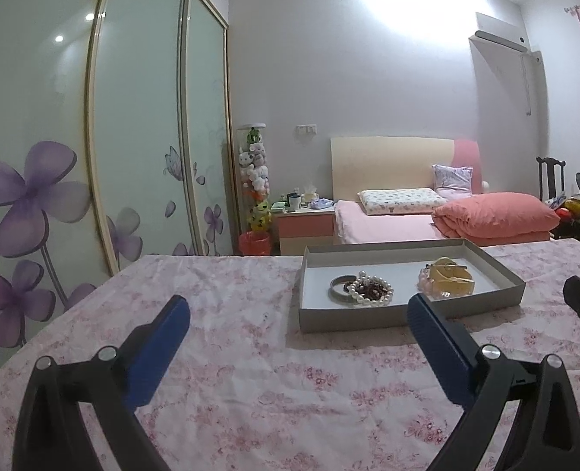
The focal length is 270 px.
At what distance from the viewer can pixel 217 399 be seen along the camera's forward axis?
0.207 metres

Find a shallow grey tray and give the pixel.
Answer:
(512, 284)

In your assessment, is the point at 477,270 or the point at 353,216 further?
the point at 353,216

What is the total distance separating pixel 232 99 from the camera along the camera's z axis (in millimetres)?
2142

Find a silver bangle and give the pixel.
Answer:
(339, 288)

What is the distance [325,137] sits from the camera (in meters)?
2.177

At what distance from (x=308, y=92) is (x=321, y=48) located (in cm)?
45.5

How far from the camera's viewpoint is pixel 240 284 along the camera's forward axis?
42.9cm

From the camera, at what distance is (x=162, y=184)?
126.9 centimetres

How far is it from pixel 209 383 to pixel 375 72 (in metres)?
2.495

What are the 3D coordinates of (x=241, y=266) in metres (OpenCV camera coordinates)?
(-0.093, 0.060, 0.499)

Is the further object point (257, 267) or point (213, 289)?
point (257, 267)

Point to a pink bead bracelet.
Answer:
(449, 282)

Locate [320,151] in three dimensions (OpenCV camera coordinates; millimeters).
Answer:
(262, -732, 2217)

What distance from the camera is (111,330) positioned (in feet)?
0.973

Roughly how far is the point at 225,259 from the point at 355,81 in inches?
84.15

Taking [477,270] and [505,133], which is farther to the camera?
[505,133]

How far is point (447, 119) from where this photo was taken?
198.8cm

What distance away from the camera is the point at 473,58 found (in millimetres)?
1741

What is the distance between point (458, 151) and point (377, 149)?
2.676 ft
